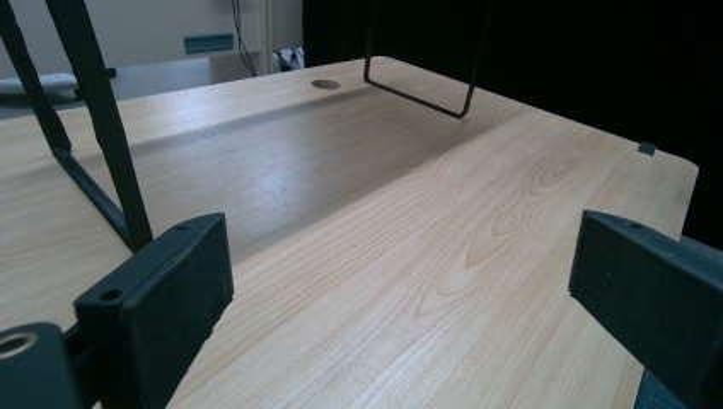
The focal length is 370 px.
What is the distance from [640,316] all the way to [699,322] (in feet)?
0.040

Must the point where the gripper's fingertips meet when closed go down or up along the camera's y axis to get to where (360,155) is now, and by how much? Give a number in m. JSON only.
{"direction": "up", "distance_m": 0.077}

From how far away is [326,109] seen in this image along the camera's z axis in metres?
0.653

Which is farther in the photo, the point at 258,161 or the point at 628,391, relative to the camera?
the point at 258,161

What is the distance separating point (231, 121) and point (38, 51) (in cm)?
120.6

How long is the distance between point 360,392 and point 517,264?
212mm

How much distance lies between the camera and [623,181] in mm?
558

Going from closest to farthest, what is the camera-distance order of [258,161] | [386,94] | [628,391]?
[628,391]
[258,161]
[386,94]

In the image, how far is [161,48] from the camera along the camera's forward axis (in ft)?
4.996

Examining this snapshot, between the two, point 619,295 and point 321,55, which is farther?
point 321,55

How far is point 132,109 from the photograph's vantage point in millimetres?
563

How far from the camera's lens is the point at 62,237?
33.0 centimetres

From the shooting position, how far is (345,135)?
0.576m

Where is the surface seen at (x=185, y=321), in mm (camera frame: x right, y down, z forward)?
(-34, 22, 71)

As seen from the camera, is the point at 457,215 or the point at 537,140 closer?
the point at 457,215

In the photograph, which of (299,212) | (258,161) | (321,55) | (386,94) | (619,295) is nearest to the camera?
(619,295)

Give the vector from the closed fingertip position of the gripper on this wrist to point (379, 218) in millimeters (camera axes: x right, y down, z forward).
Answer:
(10, 8, 298)

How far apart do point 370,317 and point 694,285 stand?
249mm

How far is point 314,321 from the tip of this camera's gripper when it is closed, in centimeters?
20.2

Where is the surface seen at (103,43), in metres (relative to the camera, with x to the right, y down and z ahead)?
(-0.965, -0.605, 1.375)

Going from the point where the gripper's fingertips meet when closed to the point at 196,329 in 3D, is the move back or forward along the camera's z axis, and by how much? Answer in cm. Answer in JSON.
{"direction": "back", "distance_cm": 3.8}

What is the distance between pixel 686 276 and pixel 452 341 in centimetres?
23.7

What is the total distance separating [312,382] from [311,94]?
1.866ft

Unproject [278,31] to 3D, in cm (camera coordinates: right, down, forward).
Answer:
(-41.2, -86.7, 184.5)

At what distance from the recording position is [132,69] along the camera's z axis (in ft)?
6.454

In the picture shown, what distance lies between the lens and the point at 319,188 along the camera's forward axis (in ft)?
1.464

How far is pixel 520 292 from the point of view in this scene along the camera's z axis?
34.3 centimetres
